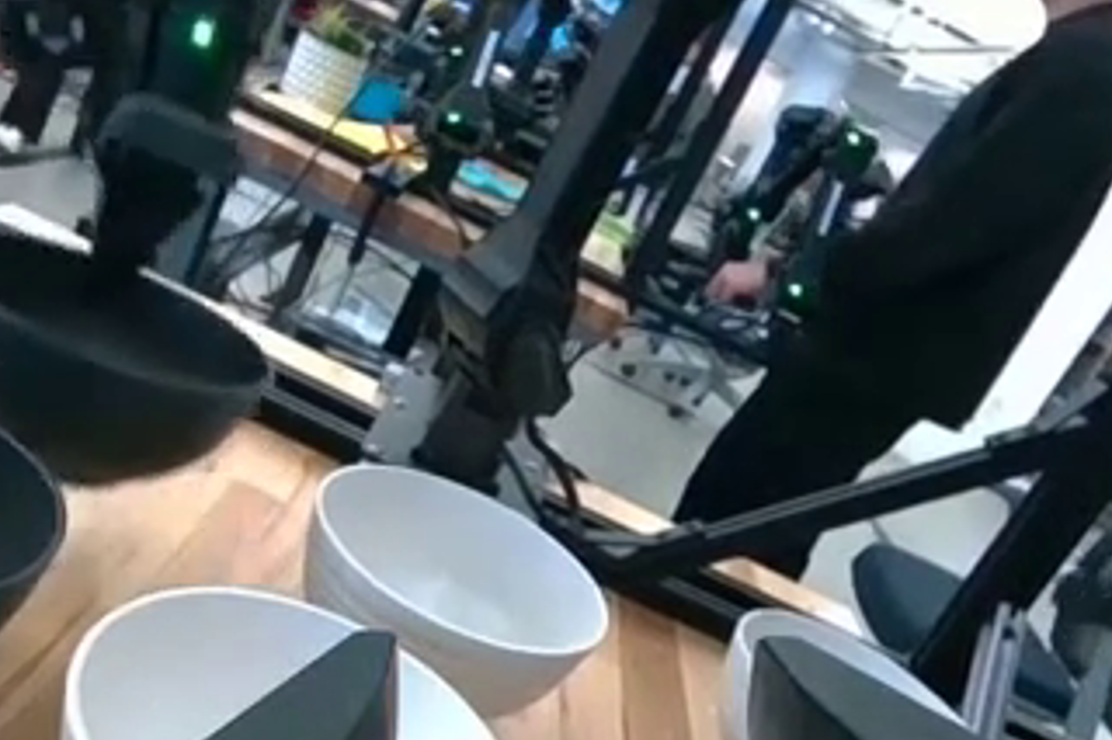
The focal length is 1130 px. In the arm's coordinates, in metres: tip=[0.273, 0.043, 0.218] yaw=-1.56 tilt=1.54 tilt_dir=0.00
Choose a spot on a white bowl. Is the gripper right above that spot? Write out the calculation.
White bowl: pixel (185, 658)
Spot straight below the gripper: below the image
Error right in the image ~ -0.050 m
Error up in the image ~ 0.264 m
Image right, in the arm's axes = (cos(yaw), sin(yaw)) = (cos(-1.56), sin(-1.56)) = (0.011, -1.000)
Image up, in the arm's axes = (-sin(yaw), cos(yaw)) = (1.000, 0.011)
Move = error right * image right + error up * image up = -0.050 * (0.011, -1.000) + 0.264 * (1.000, 0.011) = (0.263, 0.053) m
Target = tip + move = (0.273, 0.043) + (0.263, 0.053) = (0.536, 0.096) m
Distance to move = sqrt(0.263**2 + 0.053**2) = 0.268 m
Lined up (within 0.02 m)? 0.268 >= 0.02, so no
